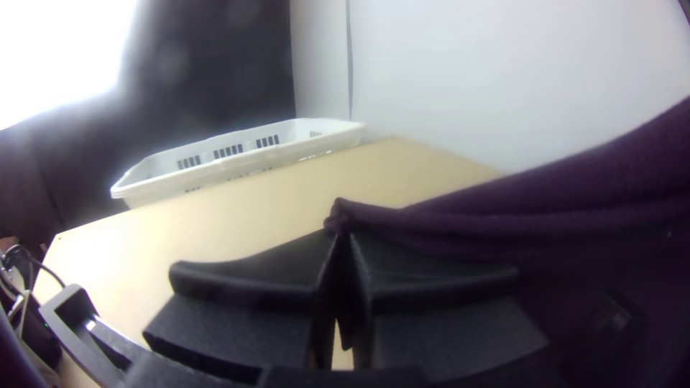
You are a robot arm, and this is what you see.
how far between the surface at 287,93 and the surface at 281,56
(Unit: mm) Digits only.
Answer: 221
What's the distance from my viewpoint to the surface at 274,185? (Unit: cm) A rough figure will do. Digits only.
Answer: 36
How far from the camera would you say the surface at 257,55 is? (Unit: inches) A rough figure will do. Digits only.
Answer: 46
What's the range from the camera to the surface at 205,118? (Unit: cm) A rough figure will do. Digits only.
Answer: 110
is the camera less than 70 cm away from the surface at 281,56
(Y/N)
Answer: N
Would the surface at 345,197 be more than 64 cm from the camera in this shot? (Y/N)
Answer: N
